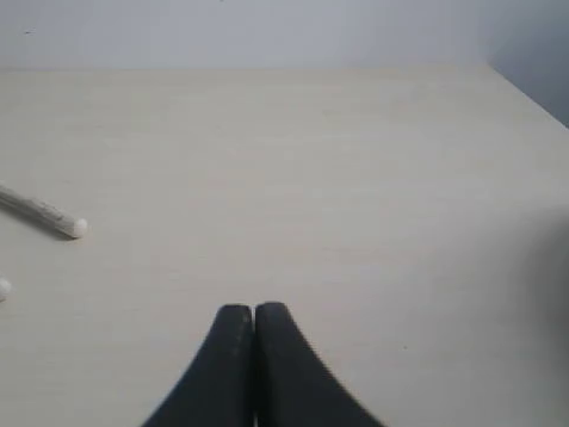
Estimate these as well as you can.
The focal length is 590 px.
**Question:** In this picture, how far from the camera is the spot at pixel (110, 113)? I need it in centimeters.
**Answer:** 55.6 cm.

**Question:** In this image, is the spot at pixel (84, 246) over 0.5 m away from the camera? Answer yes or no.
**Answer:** No.

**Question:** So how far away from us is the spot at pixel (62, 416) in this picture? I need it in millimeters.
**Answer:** 298 mm.

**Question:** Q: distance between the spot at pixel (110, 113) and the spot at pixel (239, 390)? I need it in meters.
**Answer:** 0.512 m.

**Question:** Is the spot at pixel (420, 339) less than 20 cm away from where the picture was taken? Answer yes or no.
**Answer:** No.

